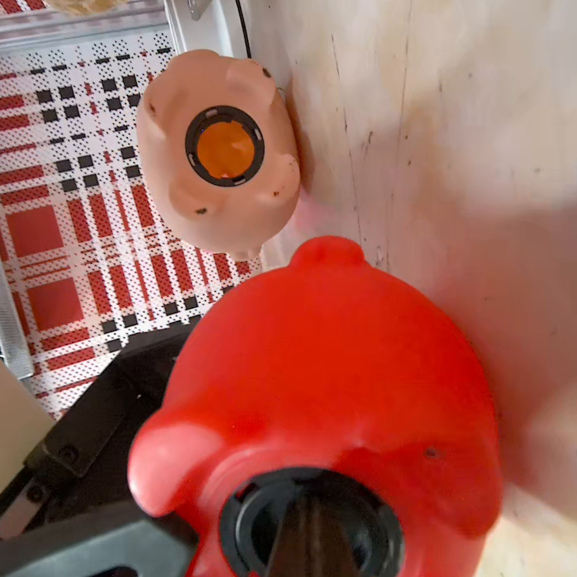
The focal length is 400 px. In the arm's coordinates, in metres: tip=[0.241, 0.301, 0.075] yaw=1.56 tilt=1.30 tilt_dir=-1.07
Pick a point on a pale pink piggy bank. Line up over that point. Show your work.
Pale pink piggy bank: at (214, 126)
Going straight down, the gripper lands at: (555, 438)
Error right in the image ≈ -0.209 m
Error up in the image ≈ -0.028 m (as if seen from straight overhead; perspective puts the point's pixel above the landing spot)
Image right, in the arm's axes = (cos(yaw), sin(yaw)) = (cos(1.56), sin(1.56)) = (0.011, 1.000)
Image up, in the arm's axes = (-sin(yaw), cos(yaw)) = (-1.000, 0.011)
Move = error right × image right + error up × image up = -0.209 × (0.011, 1.000) + (-0.028) × (-1.000, 0.011) = (0.026, -0.209) m
Target = tip + move = (0.241, 0.301) + (0.026, -0.209) = (0.267, 0.092) m
Distance to move = √(0.026² + (-0.209)²) = 0.211 m
Lined up already (within 0.02 m)? 0.211 ≥ 0.02, so no
